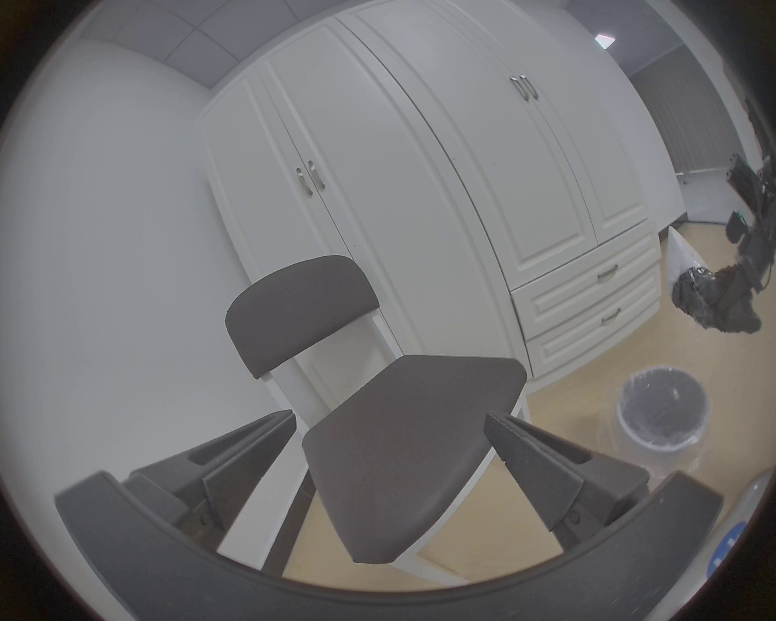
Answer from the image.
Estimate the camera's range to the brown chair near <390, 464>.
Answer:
approx. 258 mm
